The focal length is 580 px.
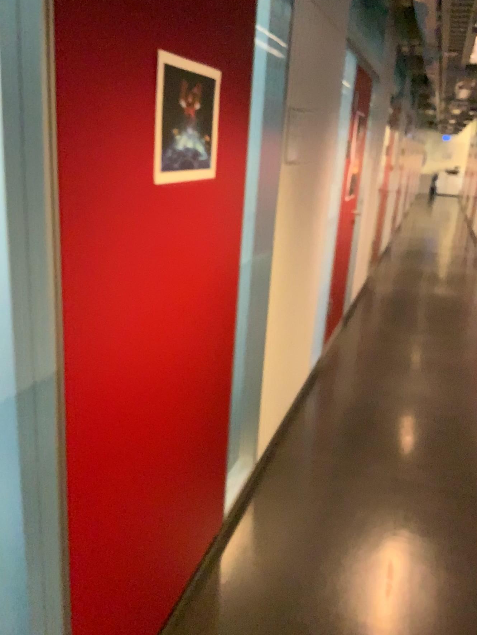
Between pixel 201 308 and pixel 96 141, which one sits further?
pixel 201 308

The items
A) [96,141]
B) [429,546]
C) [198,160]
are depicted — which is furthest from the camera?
[429,546]

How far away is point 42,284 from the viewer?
1048 millimetres

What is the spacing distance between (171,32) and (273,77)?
101 cm

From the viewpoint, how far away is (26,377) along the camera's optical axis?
109 cm

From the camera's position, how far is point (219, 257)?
1.86 m

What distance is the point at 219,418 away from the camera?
212 cm

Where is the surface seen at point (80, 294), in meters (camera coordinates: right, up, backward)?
(-0.30, 0.04, -1.12)

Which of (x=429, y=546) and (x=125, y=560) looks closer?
(x=125, y=560)

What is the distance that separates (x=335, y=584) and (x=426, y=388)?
7.19ft

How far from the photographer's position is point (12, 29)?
928mm

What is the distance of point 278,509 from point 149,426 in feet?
4.22

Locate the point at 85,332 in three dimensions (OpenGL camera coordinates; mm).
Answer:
(-304, -30, -1157)

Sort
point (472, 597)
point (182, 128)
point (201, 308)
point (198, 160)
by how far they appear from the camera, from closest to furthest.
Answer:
point (182, 128), point (198, 160), point (201, 308), point (472, 597)

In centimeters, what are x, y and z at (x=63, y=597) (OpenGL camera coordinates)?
(-38, -61, -126)

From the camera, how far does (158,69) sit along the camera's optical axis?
125cm

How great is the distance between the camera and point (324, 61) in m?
3.10

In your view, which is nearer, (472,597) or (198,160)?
(198,160)

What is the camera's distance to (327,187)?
3.48 m

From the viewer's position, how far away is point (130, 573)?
158 cm

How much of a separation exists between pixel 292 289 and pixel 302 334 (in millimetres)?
520

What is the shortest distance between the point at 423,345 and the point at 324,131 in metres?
2.40

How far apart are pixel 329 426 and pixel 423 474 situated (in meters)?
0.66
